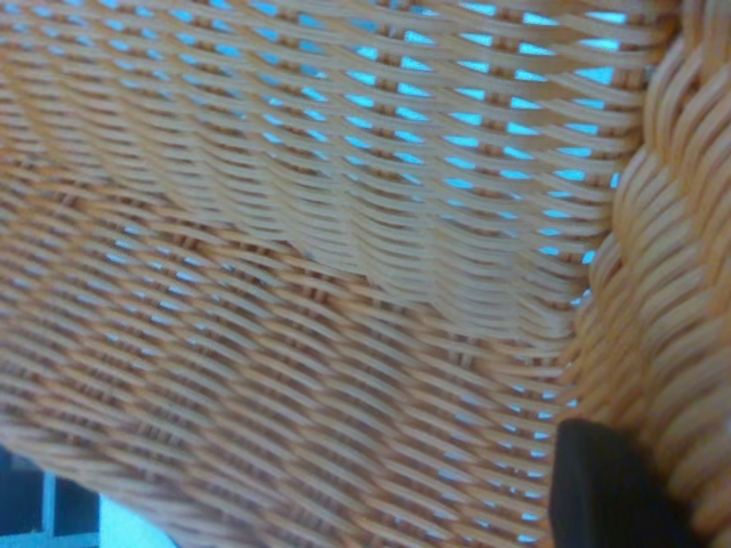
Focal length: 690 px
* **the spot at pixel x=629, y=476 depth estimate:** 4 inches
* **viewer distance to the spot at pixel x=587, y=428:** 4 inches
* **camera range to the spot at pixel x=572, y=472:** 4 inches
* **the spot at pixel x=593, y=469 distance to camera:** 4 inches
